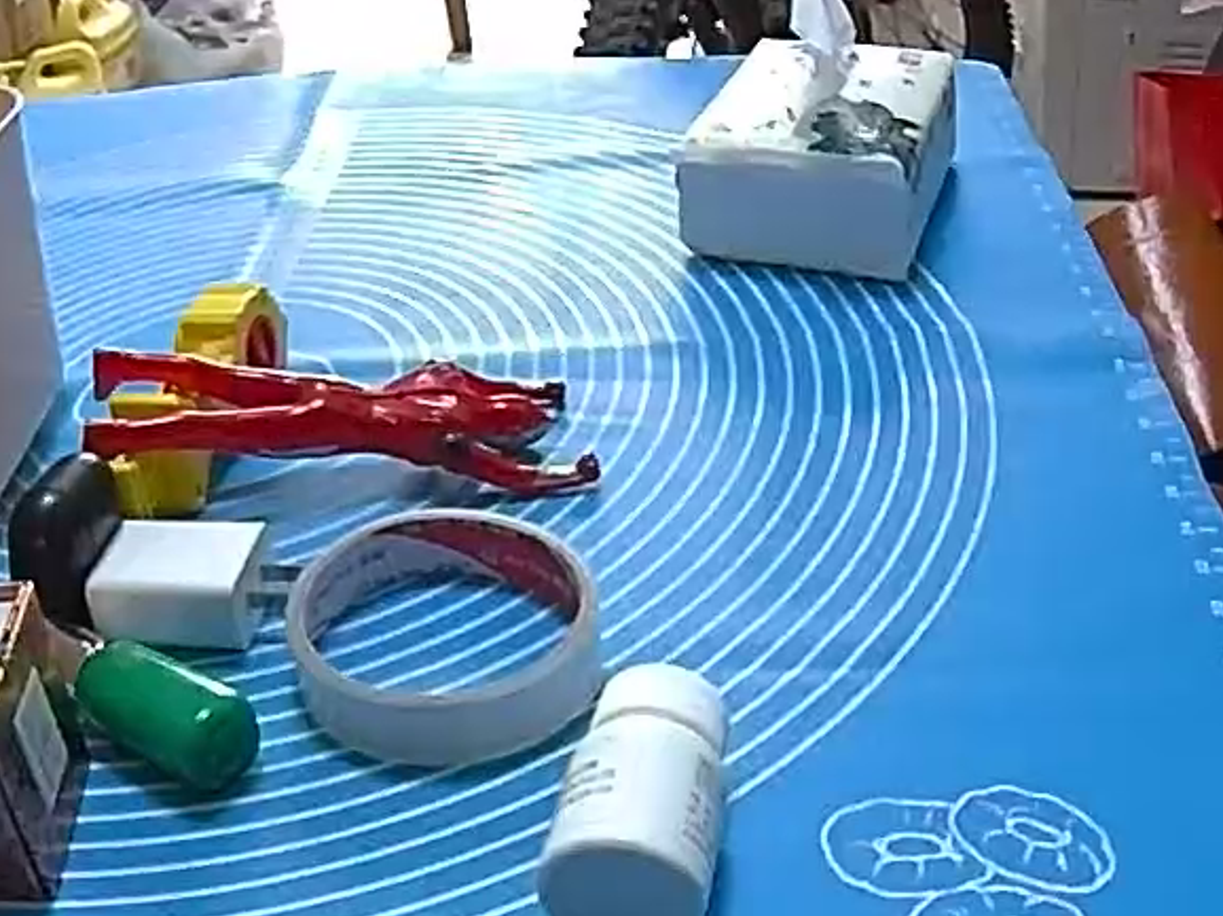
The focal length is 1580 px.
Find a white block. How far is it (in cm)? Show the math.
Location: (178, 582)
Endpoints: (87, 585), (265, 585)
Size in pixels = 265 - 87 = 178 px
Actual size: about 5.1 cm
Distance from the camera = focal length * actual size / size in pixels = 1580 * 5.1 / 178 = 45.3 cm
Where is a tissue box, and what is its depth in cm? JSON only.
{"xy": [817, 155], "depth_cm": 55.2}
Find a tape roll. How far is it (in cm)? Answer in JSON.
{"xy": [447, 635], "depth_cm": 44.1}
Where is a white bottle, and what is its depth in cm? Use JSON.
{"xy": [637, 811], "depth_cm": 33.4}
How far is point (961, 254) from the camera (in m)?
0.589
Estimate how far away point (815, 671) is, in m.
0.415
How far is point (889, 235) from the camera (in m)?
0.561
